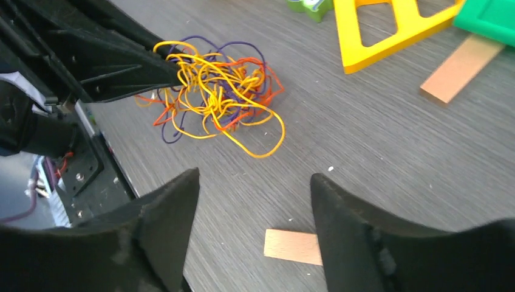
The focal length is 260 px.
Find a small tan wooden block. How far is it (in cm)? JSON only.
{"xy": [290, 246], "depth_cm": 23.2}
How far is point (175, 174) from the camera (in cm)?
32.5
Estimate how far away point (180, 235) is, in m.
0.11
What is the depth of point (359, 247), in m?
0.08
